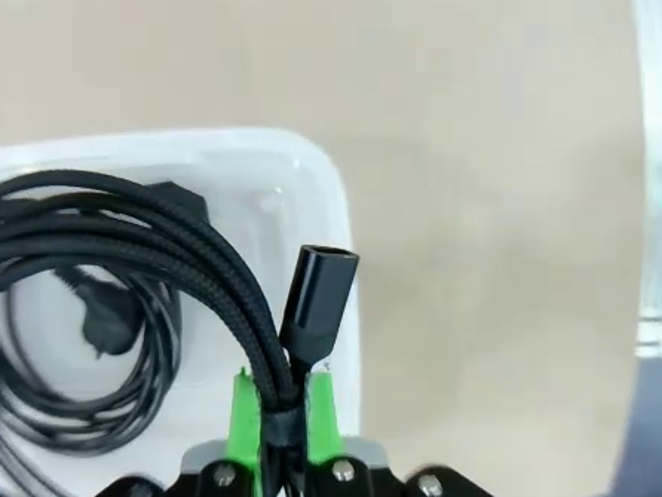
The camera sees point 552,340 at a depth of 39.0 cm.
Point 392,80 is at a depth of 35.3 cm.
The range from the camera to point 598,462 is 41.2 cm.
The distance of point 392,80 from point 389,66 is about 1.0 cm.
